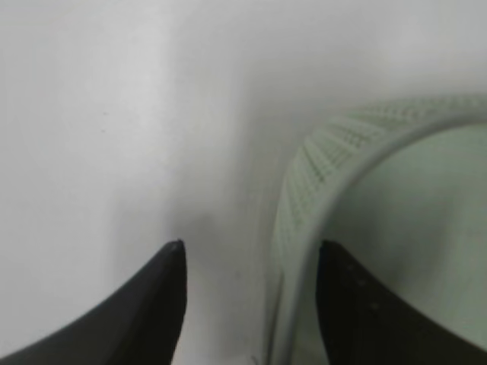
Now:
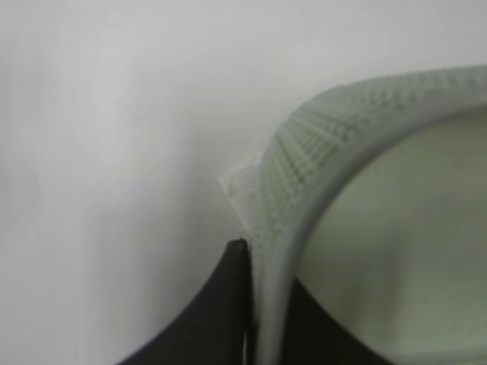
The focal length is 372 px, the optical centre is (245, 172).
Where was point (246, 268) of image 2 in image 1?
on the gripper
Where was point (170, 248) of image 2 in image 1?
out of view
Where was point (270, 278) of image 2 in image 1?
on the gripper
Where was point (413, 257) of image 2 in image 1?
out of view
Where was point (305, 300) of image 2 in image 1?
on the gripper
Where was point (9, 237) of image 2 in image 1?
out of view
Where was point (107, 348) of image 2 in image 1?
out of view
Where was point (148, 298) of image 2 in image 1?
out of view
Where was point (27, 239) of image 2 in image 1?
out of view
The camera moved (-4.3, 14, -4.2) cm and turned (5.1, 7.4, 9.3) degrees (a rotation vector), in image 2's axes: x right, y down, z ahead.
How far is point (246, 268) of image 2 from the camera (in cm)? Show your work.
Same point in image 1: it moves with the camera, so can't triangulate
Depth by eye: about 10.1 cm
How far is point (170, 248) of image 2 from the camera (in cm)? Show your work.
Same point in image 1: out of view, so can't triangulate
Depth by eye: about 21.3 cm
